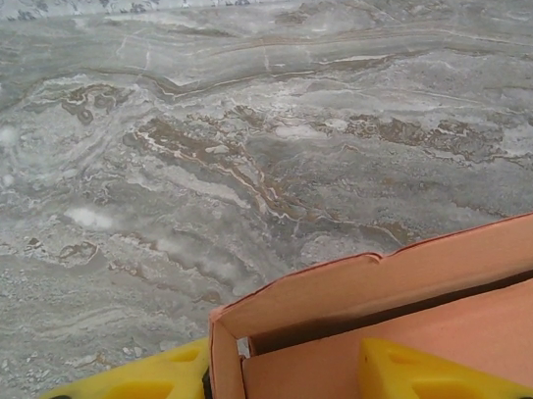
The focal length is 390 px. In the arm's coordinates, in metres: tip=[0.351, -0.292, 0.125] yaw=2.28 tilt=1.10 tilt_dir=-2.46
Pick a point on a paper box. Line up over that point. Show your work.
Paper box: at (410, 273)
Going straight down, the gripper lands at: (292, 360)
Gap right in the image ~ 0.025 m
Gap up in the image ~ 0.014 m
Image right, in the arm's axes = (cos(yaw), sin(yaw)) = (cos(2.28), sin(2.28)) = (-0.651, 0.759)
Image up, in the arm's axes = (-sin(yaw), cos(yaw)) = (-0.759, -0.651)
Move = gap right * image right + gap up * image up = 0.025 * (-0.651, 0.759) + 0.014 * (-0.759, -0.651) = (-0.027, 0.010) m
Goal = tip + move = (0.351, -0.292) + (-0.027, 0.010) = (0.324, -0.282) m
Length of the move = sqrt((-0.027)**2 + 0.010**2) = 0.029 m
Lined up before moving (within 0.02 m)? 0.029 >= 0.02, so no
